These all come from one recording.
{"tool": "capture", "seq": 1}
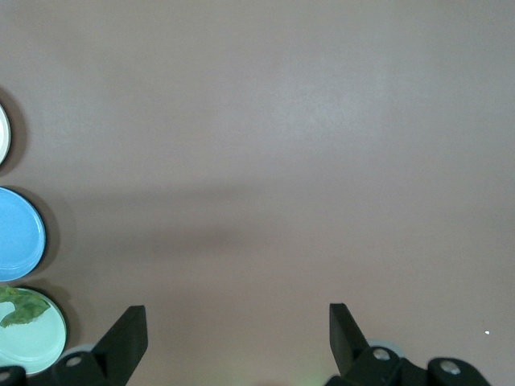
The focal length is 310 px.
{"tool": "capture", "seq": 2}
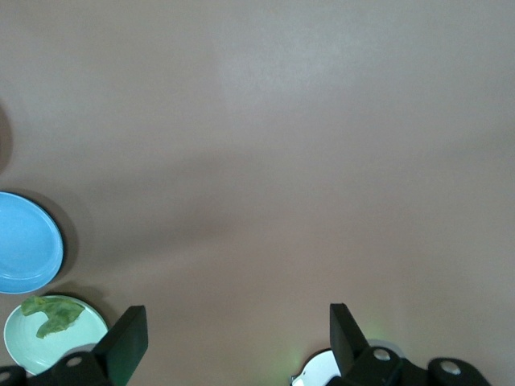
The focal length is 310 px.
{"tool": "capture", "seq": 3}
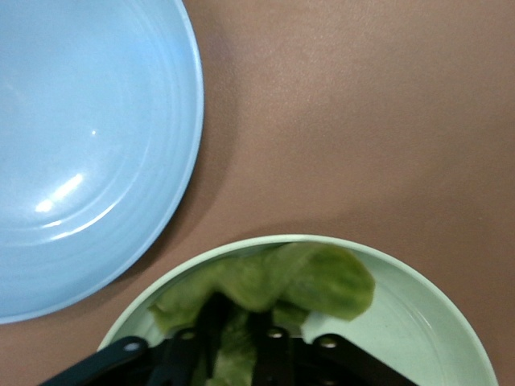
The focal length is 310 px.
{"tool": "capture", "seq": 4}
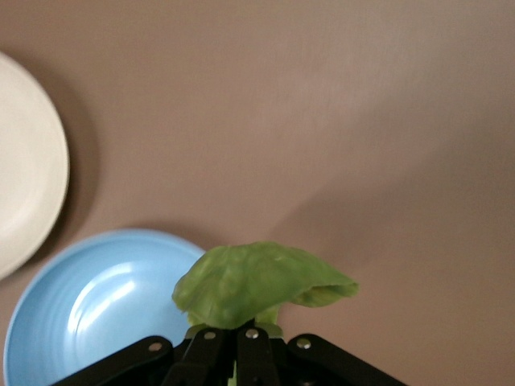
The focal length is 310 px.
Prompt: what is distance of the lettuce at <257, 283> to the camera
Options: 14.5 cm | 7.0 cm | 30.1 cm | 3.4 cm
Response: 14.5 cm

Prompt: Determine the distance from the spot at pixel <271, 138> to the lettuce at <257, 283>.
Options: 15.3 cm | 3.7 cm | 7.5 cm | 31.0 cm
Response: 15.3 cm

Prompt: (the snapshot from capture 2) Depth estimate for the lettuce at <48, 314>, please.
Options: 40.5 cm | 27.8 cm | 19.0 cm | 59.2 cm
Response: 59.2 cm

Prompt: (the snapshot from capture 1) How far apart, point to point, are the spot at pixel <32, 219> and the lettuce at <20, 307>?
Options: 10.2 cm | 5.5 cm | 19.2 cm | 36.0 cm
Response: 19.2 cm

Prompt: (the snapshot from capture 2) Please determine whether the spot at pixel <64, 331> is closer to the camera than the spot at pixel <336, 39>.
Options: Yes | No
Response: No

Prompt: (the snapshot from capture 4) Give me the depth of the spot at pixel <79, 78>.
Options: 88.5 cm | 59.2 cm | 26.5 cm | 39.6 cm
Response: 26.5 cm

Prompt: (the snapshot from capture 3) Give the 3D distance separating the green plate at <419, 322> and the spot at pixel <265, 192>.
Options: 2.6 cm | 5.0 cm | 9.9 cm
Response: 9.9 cm

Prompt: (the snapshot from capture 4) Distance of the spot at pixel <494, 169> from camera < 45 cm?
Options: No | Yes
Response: Yes

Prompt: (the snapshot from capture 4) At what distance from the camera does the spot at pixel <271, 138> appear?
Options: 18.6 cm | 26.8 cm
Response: 26.8 cm

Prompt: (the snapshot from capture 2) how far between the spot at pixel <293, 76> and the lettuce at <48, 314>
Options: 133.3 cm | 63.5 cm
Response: 63.5 cm

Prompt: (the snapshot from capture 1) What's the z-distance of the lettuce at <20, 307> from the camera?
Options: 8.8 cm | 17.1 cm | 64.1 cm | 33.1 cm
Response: 64.1 cm

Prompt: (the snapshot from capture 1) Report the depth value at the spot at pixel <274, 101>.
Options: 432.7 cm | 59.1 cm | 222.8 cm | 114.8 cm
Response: 59.1 cm

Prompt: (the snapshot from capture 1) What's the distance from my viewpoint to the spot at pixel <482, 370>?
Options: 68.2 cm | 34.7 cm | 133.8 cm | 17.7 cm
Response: 68.2 cm

